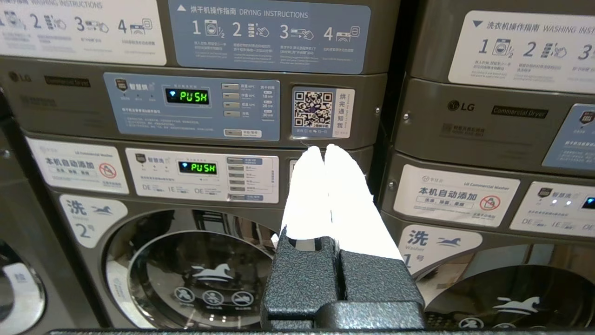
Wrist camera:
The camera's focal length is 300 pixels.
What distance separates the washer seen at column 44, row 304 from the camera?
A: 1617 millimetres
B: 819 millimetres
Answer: B
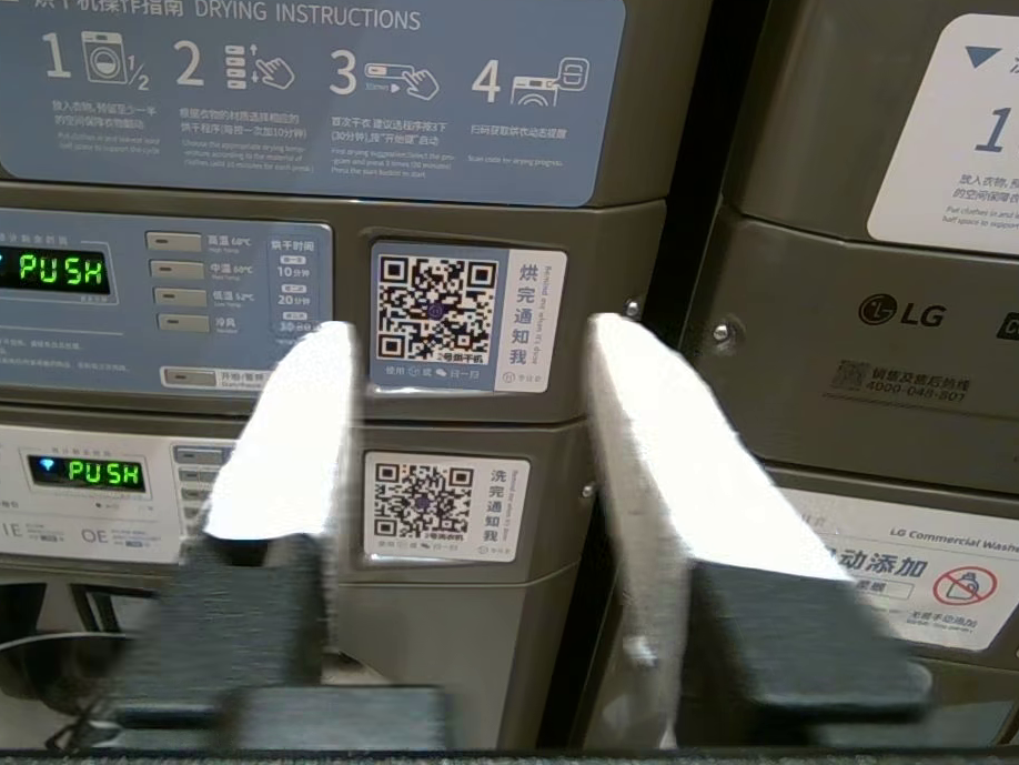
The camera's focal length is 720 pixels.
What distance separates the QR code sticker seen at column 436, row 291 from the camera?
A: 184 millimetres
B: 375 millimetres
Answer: B
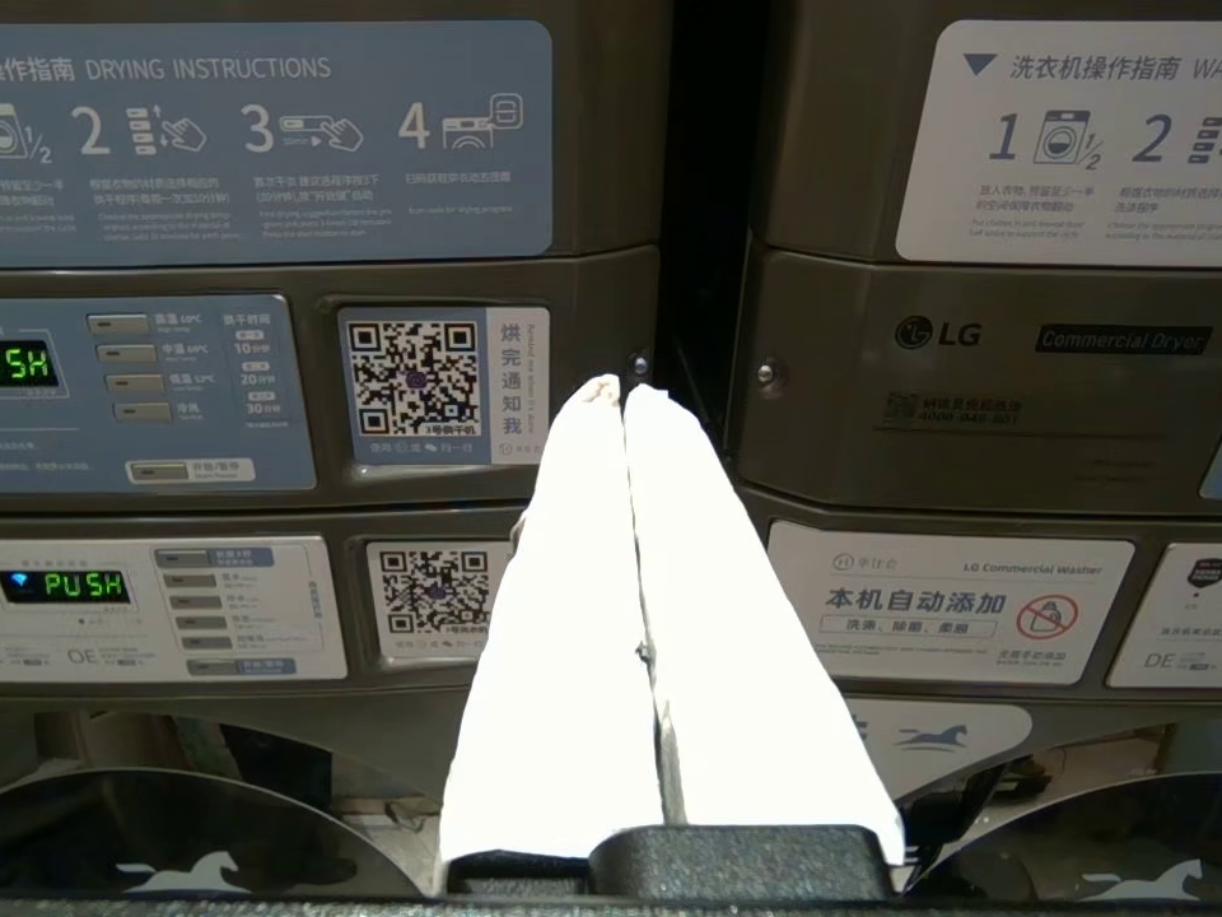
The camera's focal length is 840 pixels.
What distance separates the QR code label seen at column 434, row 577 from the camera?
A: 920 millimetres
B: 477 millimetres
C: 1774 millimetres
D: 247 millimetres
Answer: B
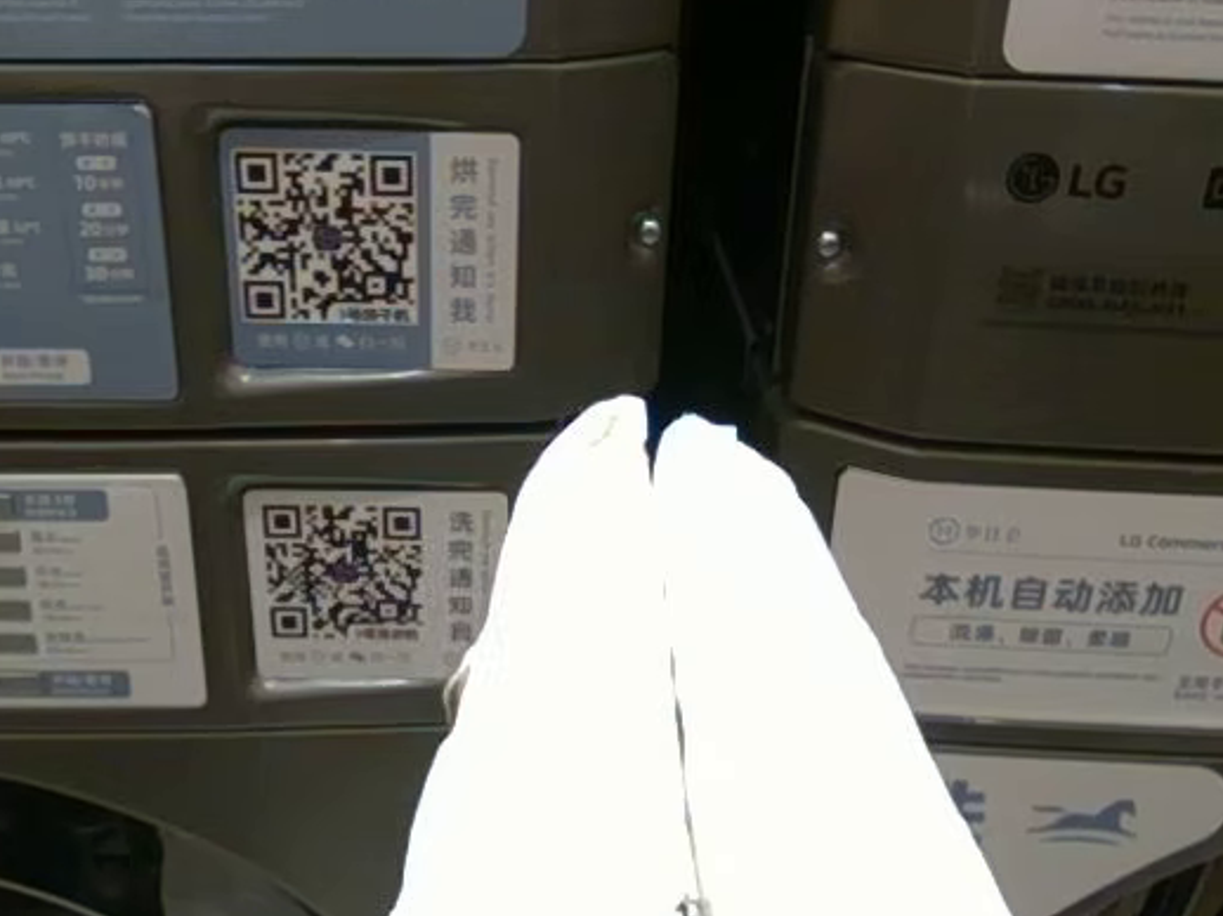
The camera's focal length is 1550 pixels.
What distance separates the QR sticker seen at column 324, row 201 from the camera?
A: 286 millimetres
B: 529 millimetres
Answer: B
